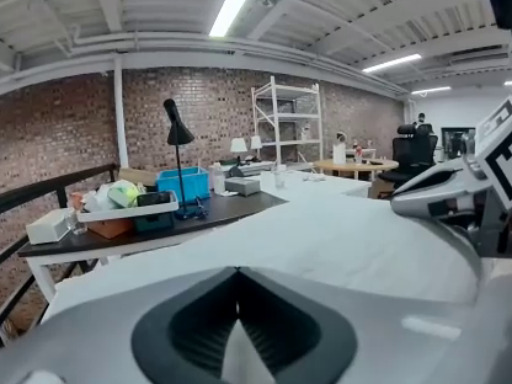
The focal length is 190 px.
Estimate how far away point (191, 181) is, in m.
1.019
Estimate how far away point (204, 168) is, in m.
2.933
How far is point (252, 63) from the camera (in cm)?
298.7
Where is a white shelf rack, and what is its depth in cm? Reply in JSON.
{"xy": [304, 92], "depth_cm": 283.3}
